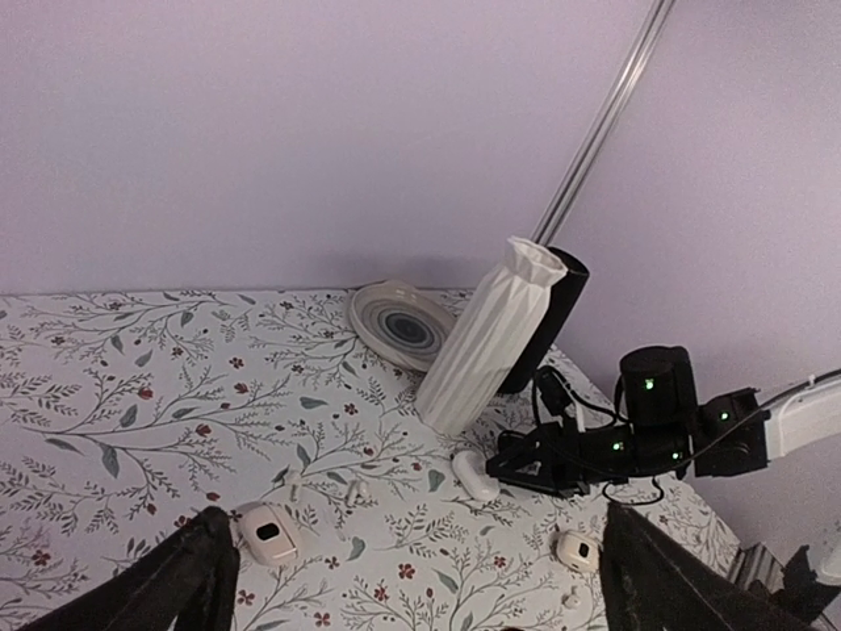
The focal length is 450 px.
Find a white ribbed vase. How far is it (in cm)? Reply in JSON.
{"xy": [501, 318], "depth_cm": 44.3}
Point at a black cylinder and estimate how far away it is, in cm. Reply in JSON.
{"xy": [568, 301], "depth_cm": 57.2}
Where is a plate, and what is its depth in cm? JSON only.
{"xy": [398, 321], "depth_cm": 67.3}
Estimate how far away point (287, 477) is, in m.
0.385
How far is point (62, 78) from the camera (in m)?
0.305
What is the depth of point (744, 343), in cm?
60.7
